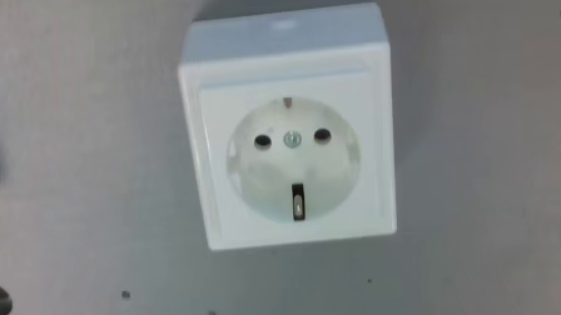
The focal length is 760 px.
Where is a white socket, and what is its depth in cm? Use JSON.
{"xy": [286, 90], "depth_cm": 21.4}
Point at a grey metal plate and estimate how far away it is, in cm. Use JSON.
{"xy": [525, 286], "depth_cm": 30.7}
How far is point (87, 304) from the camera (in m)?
0.311
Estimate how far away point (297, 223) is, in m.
0.236
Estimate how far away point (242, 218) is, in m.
0.235
